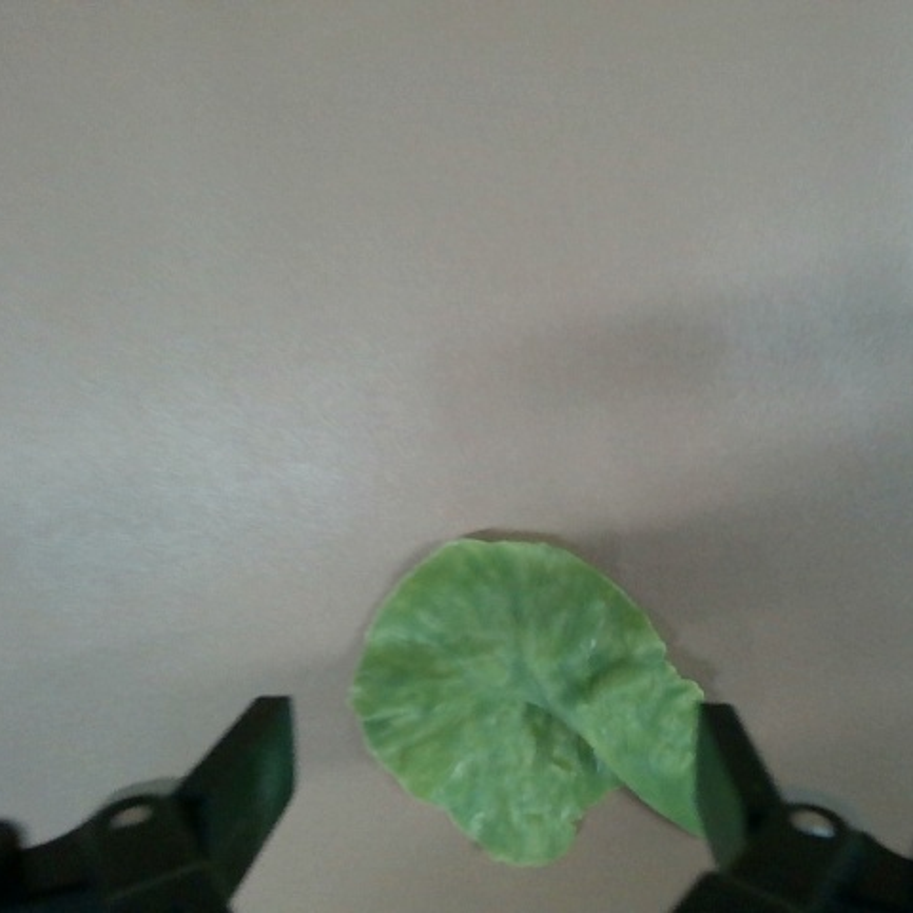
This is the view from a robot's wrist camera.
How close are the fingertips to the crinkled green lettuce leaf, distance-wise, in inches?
3.4 in.

